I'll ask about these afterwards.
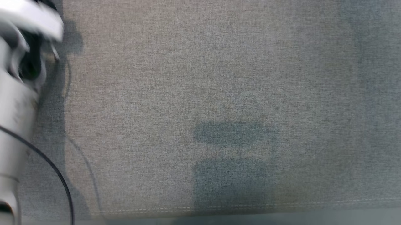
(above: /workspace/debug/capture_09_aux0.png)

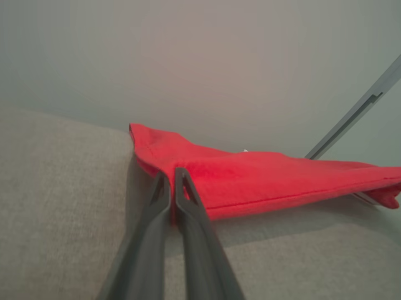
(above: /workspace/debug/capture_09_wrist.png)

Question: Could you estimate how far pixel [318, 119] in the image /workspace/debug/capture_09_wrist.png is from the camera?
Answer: About 638 mm.

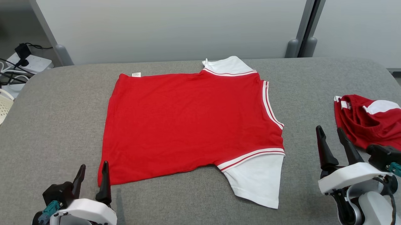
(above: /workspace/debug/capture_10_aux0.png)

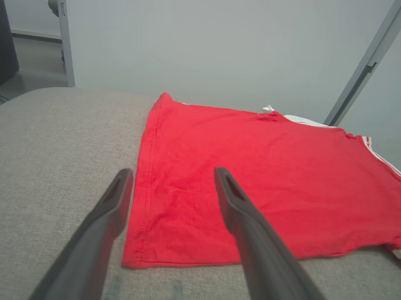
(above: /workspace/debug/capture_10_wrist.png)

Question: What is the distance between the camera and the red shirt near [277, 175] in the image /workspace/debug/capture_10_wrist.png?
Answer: About 278 mm.

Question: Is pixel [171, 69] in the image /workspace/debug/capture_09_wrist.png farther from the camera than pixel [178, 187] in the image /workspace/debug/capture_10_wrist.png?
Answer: Yes.

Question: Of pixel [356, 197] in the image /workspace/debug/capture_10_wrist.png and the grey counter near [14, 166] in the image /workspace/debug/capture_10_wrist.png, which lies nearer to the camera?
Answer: The grey counter near [14, 166] in the image /workspace/debug/capture_10_wrist.png.

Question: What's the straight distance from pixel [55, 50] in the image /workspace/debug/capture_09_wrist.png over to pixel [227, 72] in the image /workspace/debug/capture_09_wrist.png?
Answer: About 350 mm.

